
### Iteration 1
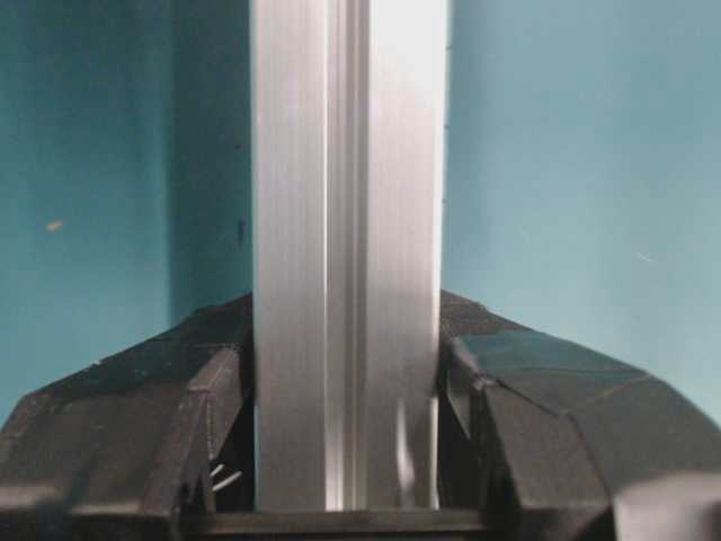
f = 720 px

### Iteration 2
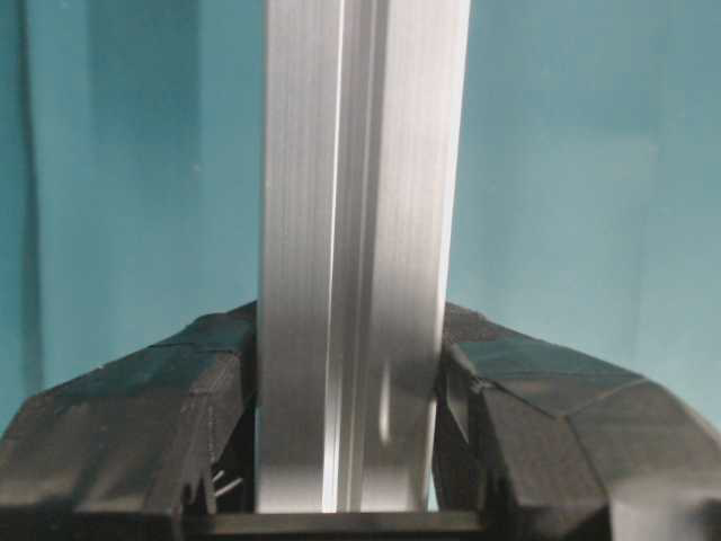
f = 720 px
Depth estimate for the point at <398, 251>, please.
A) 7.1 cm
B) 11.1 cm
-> B
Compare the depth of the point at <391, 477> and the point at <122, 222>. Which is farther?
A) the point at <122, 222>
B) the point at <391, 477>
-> A
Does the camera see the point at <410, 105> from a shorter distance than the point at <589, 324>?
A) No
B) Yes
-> B
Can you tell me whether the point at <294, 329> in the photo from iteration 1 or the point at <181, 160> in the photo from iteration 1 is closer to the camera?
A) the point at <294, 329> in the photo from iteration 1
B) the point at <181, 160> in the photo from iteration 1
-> A
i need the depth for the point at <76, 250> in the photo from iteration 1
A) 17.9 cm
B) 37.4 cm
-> A
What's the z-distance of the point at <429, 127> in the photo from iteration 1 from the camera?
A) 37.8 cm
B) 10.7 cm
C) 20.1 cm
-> B
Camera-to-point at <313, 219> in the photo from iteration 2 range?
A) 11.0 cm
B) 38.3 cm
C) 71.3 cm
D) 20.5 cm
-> A
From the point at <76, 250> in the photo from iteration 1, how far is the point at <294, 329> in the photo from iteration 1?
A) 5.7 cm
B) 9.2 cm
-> B
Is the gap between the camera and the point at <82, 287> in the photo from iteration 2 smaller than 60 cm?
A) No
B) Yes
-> B
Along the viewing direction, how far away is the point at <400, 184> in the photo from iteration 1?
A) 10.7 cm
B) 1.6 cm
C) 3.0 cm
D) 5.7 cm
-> A
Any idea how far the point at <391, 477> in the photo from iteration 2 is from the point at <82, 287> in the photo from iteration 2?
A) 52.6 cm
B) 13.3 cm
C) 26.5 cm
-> C
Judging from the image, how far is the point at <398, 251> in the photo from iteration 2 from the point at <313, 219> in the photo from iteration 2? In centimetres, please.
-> 1.4 cm
